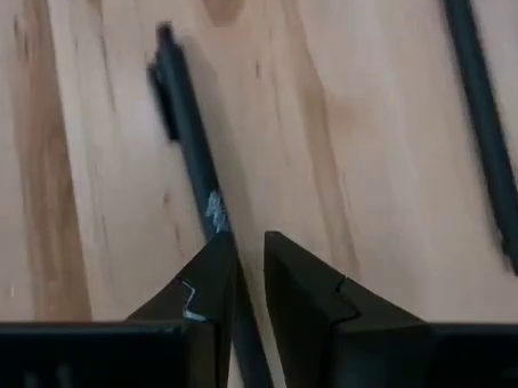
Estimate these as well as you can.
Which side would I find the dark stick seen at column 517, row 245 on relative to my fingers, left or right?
right

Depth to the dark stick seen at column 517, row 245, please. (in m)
0.149 m

